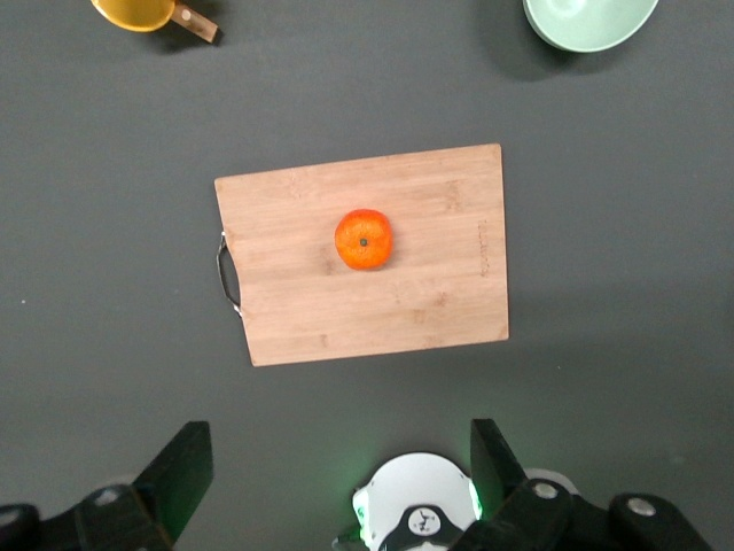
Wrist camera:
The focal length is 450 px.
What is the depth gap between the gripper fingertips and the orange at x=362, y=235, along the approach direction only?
The orange at x=362, y=235 is 315 millimeters ahead.
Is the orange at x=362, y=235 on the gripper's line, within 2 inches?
No.
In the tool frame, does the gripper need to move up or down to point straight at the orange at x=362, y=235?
You'd move up.
